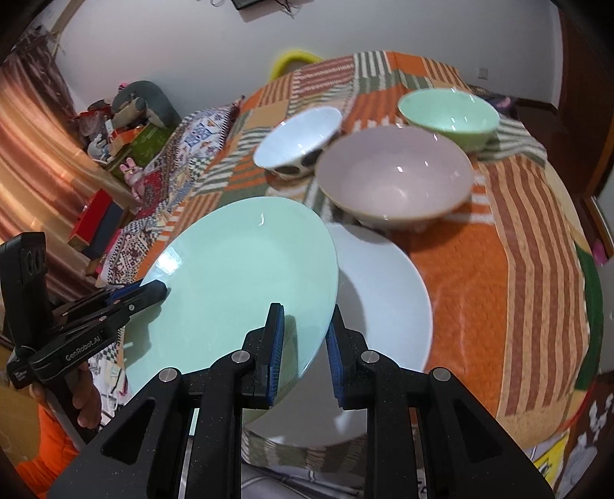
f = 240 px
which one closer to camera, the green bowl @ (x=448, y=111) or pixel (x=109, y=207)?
the green bowl @ (x=448, y=111)
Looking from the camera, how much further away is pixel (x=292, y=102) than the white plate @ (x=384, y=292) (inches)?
approx. 16.1 inches
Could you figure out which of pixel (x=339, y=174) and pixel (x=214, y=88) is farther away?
pixel (x=214, y=88)
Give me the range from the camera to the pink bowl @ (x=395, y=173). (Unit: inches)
approx. 9.8 inches
